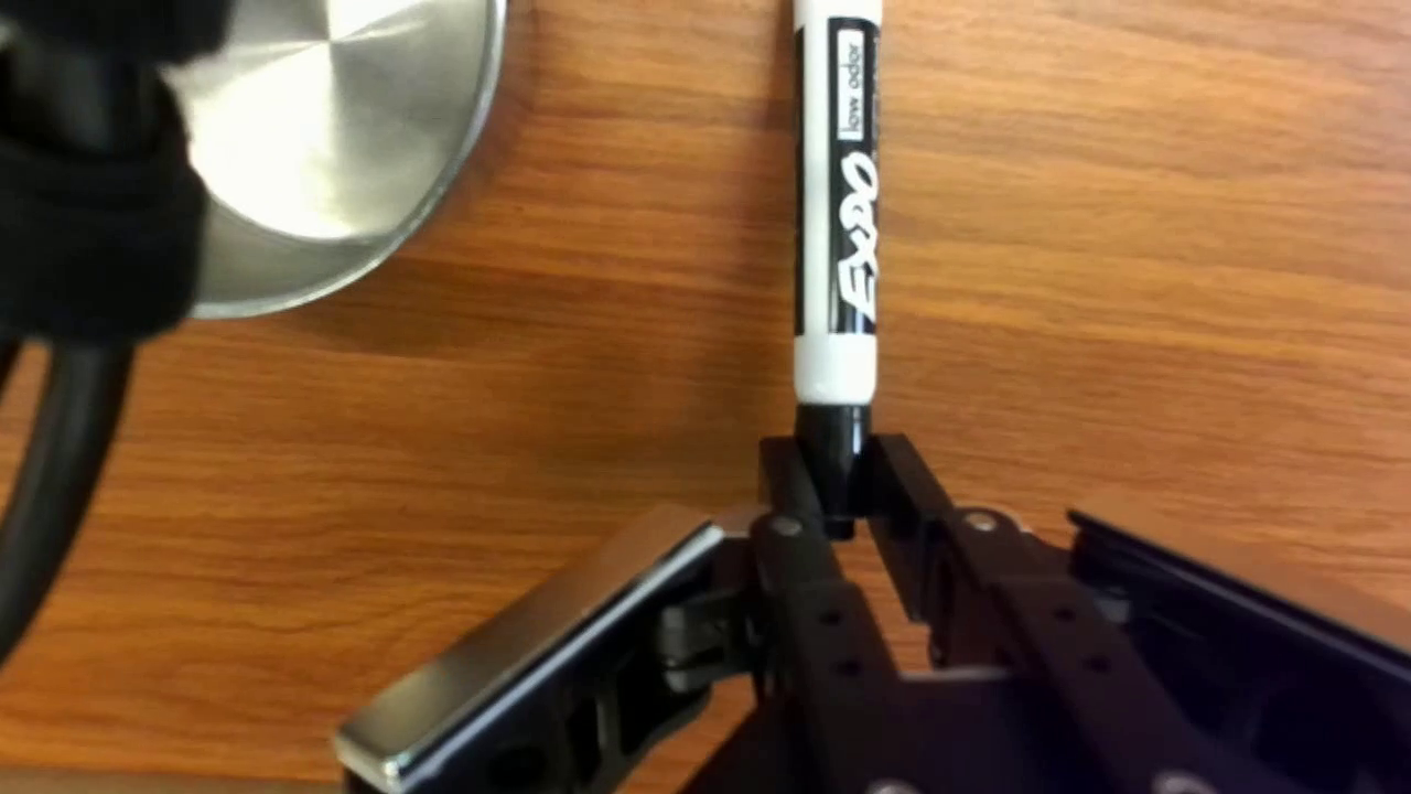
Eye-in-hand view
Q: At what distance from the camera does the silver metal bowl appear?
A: 18.8 cm
